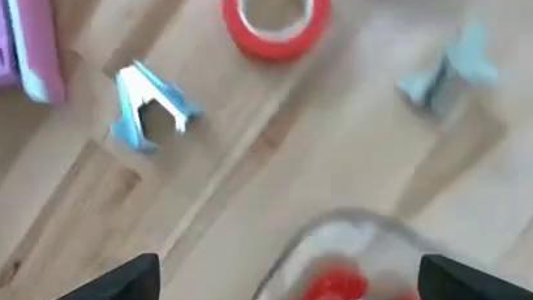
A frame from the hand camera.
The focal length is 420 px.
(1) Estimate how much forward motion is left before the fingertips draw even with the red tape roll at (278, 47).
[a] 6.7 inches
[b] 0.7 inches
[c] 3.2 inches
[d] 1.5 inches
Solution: a
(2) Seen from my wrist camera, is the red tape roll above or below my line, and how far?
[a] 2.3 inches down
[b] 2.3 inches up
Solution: b
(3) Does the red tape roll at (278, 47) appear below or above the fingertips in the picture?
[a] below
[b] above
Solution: b
